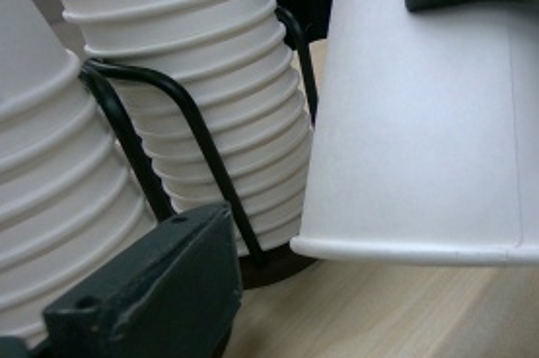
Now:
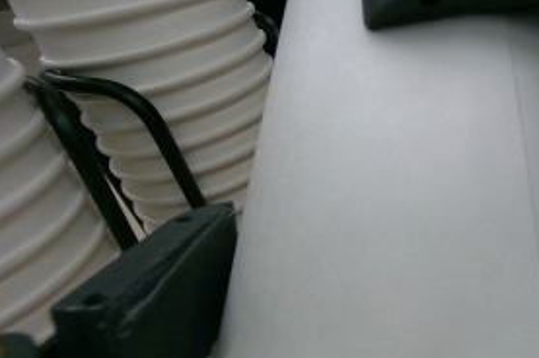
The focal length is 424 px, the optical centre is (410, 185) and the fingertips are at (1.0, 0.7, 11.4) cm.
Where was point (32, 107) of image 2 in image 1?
[85, 93]
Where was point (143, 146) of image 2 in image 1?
[174, 129]
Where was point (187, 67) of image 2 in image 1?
[218, 57]
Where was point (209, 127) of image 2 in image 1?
[236, 112]
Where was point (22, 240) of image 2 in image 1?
[80, 209]
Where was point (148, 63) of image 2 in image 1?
[183, 53]
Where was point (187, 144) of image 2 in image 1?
[216, 128]
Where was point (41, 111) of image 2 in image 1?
[93, 96]
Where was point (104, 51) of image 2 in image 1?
[144, 42]
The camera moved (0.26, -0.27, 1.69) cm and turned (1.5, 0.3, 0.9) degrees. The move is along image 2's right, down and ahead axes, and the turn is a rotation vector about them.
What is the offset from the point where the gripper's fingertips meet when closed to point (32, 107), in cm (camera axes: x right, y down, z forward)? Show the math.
In image 1: (85, 93)
Lens distortion: small
Without the rotation = (85, 93) rotated by (-1.5, -0.3, -0.9) degrees = (82, 109)
Parallax in x = 82 − 32 = 50 px
Pixels from centre = 82 − 410 = -328 px
Depth = (focal length × move right − pixels from centre × move ahead) / parallax = (424 × 0.26 − (-328) × 1.69) / 50 = (110.24 − (-554.32)) / 50 = 664.56 / 50 = 13.3 cm
Right of the camera ≈ -12.0 cm
Down from the camera ≈ -2.5 cm
From the fingertips = (right, down, depth) − fingertips = (-12.0, -2.5, 13.3) − (1.0, 0.7, 11.4) = (-13.0, -3.2, 1.9) cm
If I closed now, would that point be between the fingertips? no
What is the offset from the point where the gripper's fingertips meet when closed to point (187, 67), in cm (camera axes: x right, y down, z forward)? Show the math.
In image 1: (218, 57)
Lens distortion: small
Without the rotation = (218, 57) rotated by (-1.5, -0.3, -0.9) degrees = (215, 72)
Parallax in x = 215 − 187 = 28 px
Pixels from centre = 215 − 410 = -195 px
Depth = (focal length × move right − pixels from centre × move ahead) / parallax = (424 × 0.26 − (-195) × 1.69) / 28 = (110.24 − (-329.55)) / 28 = 439.79 / 28 = 15.7 cm
Right of the camera = (x − centre x) × depth / focal length = (187 − 410) × 15.7 / 424 = -8.3 cm
Down from the camera = (y − centre y) × depth / focal length = (67 − 185) × 15.7 / 424 = -4.4 cm
From the fingertips = (right, down, depth) − fingertips = (-8.3, -4.4, 15.7) − (1.0, 0.7, 11.4) = (-9.3, -5.1, 4.3) cm
If I closed now, would that point be between the fingertips? no
